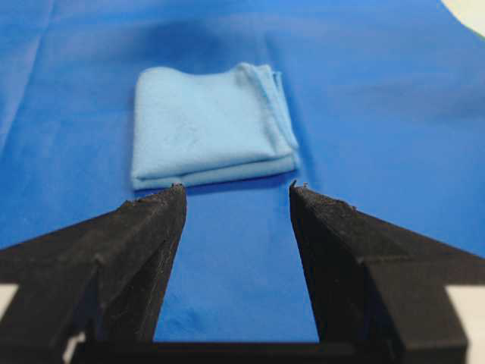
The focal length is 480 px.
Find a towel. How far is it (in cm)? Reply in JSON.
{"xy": [208, 125], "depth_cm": 44.4}
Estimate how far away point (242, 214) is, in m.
0.39
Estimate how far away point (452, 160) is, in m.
0.42
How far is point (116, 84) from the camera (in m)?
0.53
